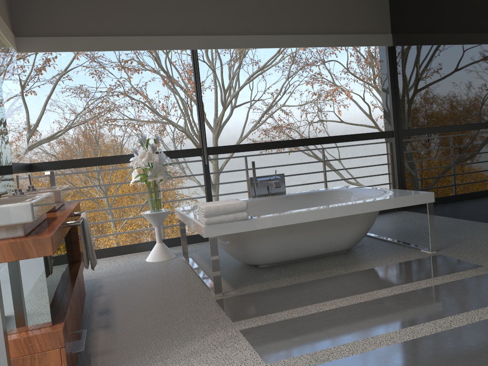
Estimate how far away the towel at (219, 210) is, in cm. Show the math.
Edge pixels: (197, 214), (247, 207)
True span ≈ 36.4 cm
Span in pixels = √((247 - 197)² + (214 - 207)²) = 50 px
Focal length ≈ 420 px
Distance from the camera = focal length · true span / span in pixels = 420 · 36.4 / 50 = 305.8 cm
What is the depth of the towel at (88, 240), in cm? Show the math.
Edge pixels: (84, 211), (92, 269)
True span ≈ 38.1 cm
Span in pixels = √((92 - 84)² + (269 - 211)²) = 59 px
Distance from the camera = focal length · true span / span in pixels = 420 · 38.1 / 59 = 271.2 cm
